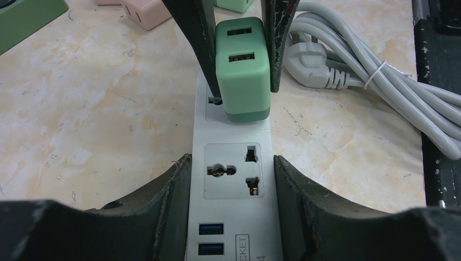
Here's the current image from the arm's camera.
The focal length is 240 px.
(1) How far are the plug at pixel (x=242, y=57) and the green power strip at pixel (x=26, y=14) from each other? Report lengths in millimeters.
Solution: 256 mm
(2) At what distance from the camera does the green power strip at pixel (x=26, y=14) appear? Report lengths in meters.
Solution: 0.233 m
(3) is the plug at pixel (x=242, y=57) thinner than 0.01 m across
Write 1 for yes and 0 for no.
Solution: 0
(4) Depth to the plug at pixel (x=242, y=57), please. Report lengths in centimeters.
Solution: 11.4 cm
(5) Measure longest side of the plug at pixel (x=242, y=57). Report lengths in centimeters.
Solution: 5.6 cm
